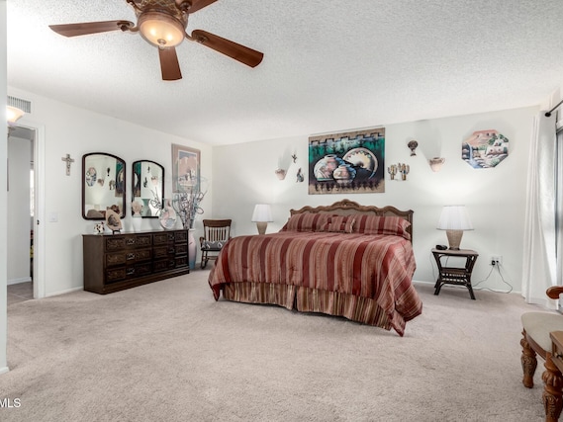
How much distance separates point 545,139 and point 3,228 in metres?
5.45

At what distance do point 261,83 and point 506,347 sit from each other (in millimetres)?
3354

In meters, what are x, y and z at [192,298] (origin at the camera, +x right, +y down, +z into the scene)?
(-1.11, 1.09, 3.74)

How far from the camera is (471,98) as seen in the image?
395cm

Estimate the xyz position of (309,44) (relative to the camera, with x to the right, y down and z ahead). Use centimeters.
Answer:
(23, -143, 265)

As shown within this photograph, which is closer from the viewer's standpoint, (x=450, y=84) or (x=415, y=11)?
(x=415, y=11)

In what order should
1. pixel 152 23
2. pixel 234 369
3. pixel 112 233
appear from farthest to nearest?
pixel 112 233
pixel 234 369
pixel 152 23

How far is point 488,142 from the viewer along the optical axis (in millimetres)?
4511

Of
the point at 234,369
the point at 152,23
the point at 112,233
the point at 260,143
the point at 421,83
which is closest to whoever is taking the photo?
the point at 152,23

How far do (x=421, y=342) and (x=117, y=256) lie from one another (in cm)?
376

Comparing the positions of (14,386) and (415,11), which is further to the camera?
(415,11)

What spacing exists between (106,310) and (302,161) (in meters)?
3.97

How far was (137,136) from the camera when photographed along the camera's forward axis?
501cm

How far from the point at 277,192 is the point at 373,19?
394 centimetres

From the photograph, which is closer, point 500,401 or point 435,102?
point 500,401

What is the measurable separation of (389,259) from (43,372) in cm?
280

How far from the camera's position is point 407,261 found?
12.5 feet

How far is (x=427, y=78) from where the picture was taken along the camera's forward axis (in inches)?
132

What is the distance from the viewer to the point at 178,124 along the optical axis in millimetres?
5009

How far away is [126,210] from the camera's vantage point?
15.7ft

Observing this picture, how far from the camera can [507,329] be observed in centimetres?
291

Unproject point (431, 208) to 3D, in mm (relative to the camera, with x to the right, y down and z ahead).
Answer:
(2315, -46, 4845)

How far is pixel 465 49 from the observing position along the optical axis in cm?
278
